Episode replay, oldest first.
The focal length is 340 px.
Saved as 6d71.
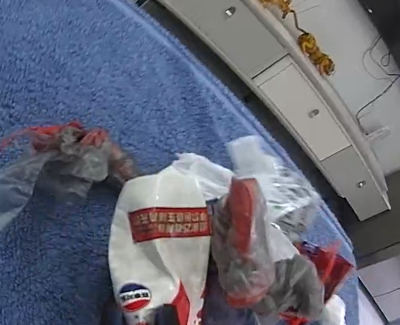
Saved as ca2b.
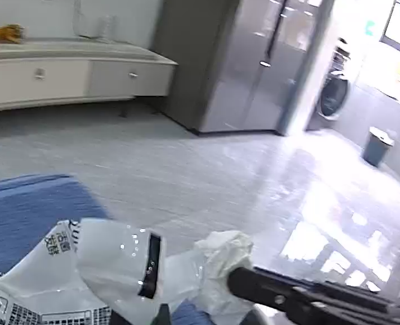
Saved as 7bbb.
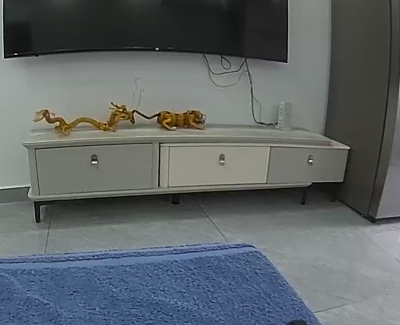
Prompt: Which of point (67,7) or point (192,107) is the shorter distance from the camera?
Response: Point (67,7).

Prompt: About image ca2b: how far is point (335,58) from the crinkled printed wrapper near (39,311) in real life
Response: 3398 mm.

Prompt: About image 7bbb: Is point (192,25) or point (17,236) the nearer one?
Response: Point (17,236).

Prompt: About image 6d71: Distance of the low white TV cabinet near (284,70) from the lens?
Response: 1533 mm.

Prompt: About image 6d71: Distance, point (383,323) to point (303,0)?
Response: 2357 mm.

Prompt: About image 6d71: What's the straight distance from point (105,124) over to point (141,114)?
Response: 38 mm.

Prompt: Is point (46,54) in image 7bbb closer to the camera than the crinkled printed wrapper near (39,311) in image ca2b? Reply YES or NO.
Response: NO.

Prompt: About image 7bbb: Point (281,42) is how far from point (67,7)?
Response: 1193 mm.

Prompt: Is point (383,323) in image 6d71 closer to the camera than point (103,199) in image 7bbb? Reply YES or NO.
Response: NO.

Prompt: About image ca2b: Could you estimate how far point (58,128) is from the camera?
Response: 1663 mm.

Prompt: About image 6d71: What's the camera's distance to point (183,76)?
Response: 306 mm.

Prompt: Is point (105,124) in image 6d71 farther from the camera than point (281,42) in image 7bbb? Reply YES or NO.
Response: NO.

